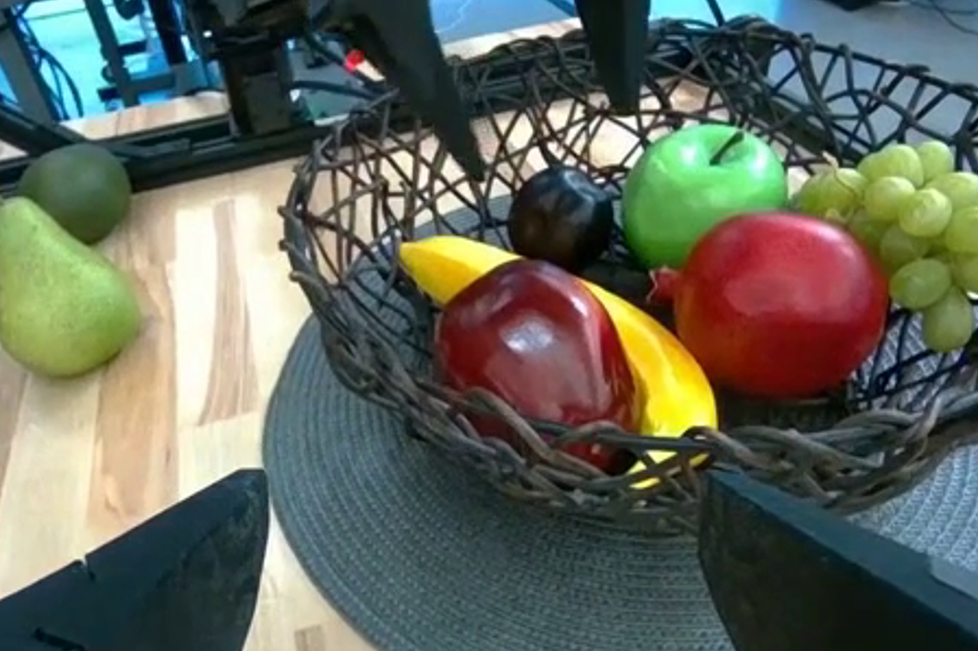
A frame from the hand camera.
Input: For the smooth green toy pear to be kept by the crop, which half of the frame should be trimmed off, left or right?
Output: right
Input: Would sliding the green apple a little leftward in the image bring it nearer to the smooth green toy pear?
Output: yes
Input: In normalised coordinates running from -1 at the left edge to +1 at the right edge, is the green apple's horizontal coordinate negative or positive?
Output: positive
